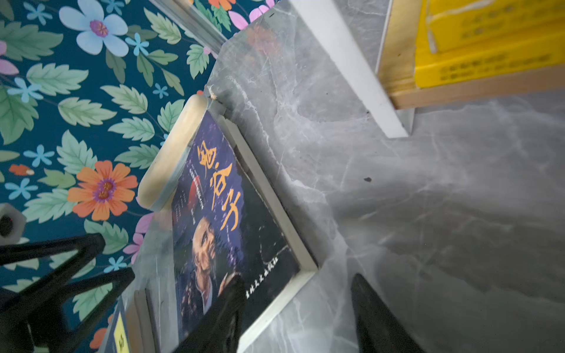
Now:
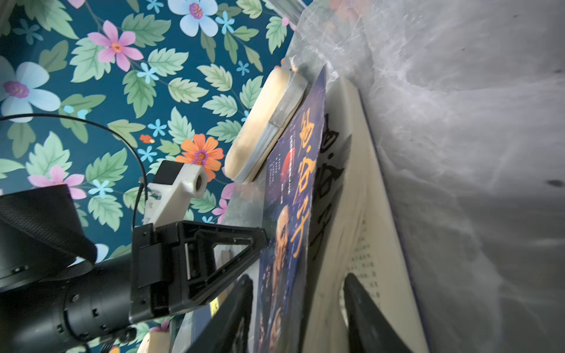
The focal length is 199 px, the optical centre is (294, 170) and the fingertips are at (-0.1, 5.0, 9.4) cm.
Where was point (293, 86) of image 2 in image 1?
[212, 112]
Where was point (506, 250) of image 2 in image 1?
[349, 226]
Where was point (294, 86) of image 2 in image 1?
[212, 112]
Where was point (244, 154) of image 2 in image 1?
[160, 181]
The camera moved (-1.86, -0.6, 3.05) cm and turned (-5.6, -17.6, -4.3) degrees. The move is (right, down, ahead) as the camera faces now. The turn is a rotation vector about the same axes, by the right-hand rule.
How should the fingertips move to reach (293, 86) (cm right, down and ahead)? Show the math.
Same point in image 1: (212, 112)
Lens distortion: small, but non-square pixels can throw off triangulation
Estimated depth ≈ 25.3 cm
Right of the camera ≈ -0.2 cm
Down from the camera ≈ -10.0 cm
Offset = (right, down, depth) - fingertips = (-0.2, -10.0, 25.3) - (-0.1, 5.0, 9.4) = (-0.1, -15.0, 15.9) cm
Would closing now pinch that exact spot? no
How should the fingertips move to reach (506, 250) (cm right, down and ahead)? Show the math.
Same point in image 1: (349, 226)
Lens distortion: small
Corrected for the turn = (349, 226) rotated by (5.6, 17.6, 4.3) degrees = (416, 219)
Shift in x = 416 - 506 = -90 px
Pixels from centre = 416 - 294 = 122 px
Depth = (focal length · move right - pixels from centre · move ahead) / shift = (199 · (-1.86) - 122 · 3.05) / (-90) = (-370.14 - 372.1) / (-90) = -742.24 / (-90) = 8.2 cm
Right of the camera ≈ 8.8 cm
Down from the camera ≈ 3.1 cm
Offset = (right, down, depth) - fingertips = (8.8, 3.1, 8.2) - (-0.1, 5.0, 9.4) = (8.9, -1.9, -1.2) cm
Would closing now pinch that exact spot? no
